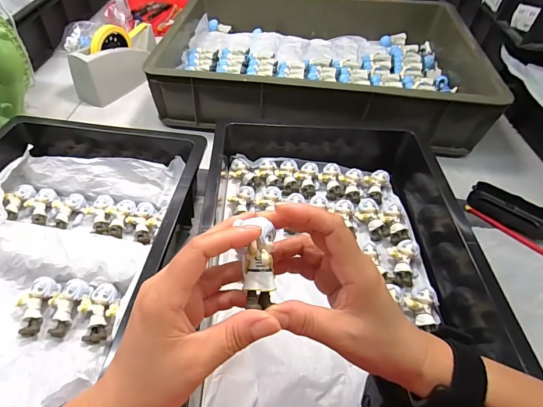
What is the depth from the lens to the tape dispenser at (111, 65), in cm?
70.4
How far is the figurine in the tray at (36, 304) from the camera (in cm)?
38.7
